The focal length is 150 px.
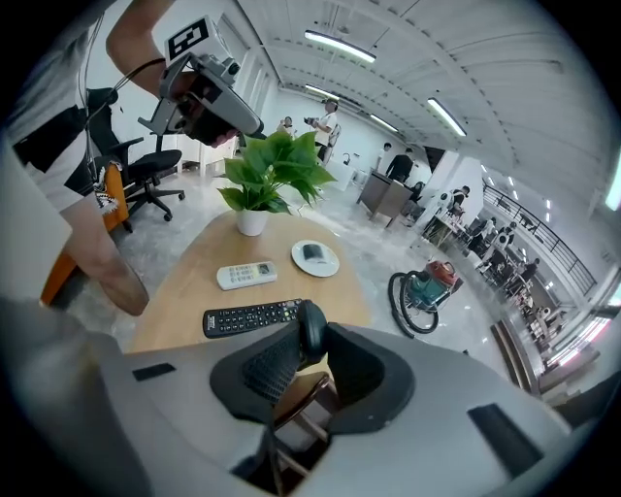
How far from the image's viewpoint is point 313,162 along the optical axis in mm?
321

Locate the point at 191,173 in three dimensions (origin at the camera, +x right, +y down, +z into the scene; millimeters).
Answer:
(-1751, -1105, 1616)

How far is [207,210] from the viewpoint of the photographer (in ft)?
3.81

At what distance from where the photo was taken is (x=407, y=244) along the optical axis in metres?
2.27

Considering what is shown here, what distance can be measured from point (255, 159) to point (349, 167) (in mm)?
3494

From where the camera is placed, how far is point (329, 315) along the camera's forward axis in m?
0.32

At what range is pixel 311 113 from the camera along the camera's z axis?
13.881ft

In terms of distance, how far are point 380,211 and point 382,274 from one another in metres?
1.35

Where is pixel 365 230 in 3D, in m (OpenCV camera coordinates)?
(0.748, -0.271, 2.004)

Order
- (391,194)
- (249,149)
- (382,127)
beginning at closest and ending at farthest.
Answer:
(249,149)
(391,194)
(382,127)

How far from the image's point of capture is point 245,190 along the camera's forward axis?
33.2 centimetres

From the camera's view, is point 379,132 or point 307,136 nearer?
point 307,136

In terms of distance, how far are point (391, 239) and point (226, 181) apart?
2.59 meters

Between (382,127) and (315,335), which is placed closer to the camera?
(315,335)

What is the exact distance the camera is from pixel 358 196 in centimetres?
356.6

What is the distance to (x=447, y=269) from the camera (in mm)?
953

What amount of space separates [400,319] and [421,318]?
0.33 metres
